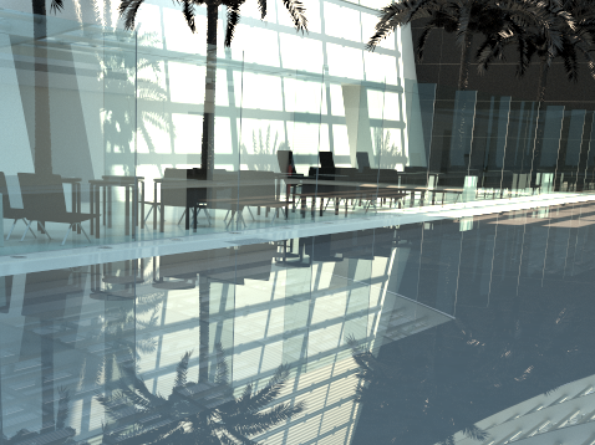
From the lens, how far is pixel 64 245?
13757 mm

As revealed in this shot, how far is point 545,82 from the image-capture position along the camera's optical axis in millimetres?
40995

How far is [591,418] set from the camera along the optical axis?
6047 mm

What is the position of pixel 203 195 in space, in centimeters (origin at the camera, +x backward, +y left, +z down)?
(-1672, 140, -38)

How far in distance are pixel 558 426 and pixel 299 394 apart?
1.46 meters

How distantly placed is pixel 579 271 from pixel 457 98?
42.8 ft

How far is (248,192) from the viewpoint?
58.9ft

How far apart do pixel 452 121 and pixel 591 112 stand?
1382 cm

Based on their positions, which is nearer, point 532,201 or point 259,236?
point 259,236

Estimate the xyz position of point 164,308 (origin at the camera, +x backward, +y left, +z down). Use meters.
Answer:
(-9.44, 1.14, 0.72)

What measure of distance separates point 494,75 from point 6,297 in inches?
1334

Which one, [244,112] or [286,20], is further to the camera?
[286,20]

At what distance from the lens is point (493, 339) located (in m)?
8.53

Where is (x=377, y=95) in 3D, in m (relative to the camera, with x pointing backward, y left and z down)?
(-22.34, -1.51, -2.33)

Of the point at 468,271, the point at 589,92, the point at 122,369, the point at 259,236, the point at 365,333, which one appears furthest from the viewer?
the point at 589,92

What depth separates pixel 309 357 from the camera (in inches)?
295

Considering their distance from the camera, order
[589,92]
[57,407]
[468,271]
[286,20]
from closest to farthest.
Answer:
[57,407]
[468,271]
[286,20]
[589,92]

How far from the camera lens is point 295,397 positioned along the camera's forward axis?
624 centimetres

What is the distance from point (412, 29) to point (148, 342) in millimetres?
36439

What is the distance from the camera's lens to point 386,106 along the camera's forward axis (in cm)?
2279

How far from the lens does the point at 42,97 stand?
13.3 meters

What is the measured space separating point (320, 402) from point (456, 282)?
20.7 ft

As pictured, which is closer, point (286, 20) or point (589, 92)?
point (286, 20)
